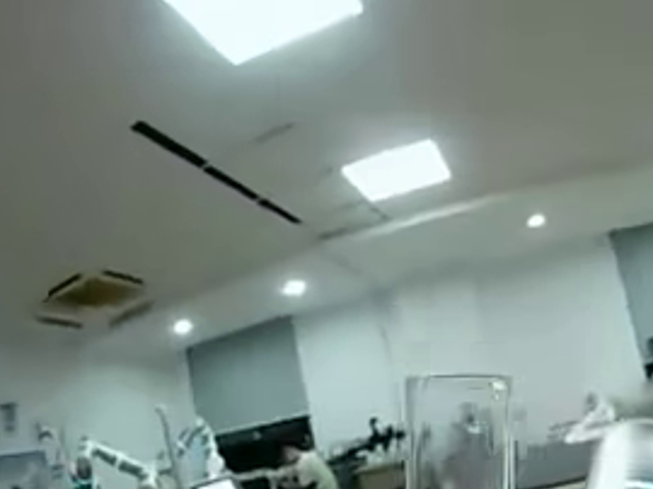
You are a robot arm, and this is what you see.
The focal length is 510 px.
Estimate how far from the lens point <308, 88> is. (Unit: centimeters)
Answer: about 240.7 centimeters
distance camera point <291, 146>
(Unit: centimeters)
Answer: about 287.9 centimeters
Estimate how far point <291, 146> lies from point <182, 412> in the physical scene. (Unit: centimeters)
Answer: about 453.0 centimeters
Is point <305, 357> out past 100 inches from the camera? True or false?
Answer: true
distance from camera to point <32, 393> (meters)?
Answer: about 4.287 meters
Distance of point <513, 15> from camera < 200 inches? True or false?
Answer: true
